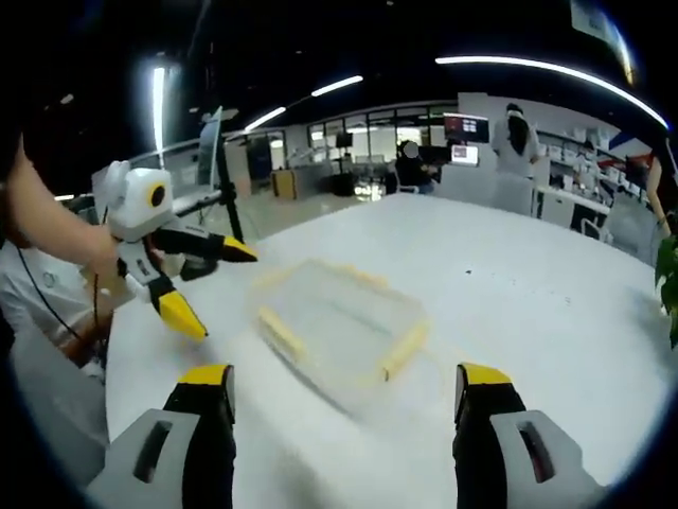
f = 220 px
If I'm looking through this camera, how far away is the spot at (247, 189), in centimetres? 477 cm
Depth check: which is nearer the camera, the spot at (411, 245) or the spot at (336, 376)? The spot at (336, 376)
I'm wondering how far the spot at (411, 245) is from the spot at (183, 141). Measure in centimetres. 592 cm
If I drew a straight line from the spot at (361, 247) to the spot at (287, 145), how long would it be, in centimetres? 574 cm
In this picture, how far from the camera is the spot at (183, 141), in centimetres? 383 cm
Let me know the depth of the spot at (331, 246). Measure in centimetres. 51 cm
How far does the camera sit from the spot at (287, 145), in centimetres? 518 cm
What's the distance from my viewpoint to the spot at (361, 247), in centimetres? 49 cm
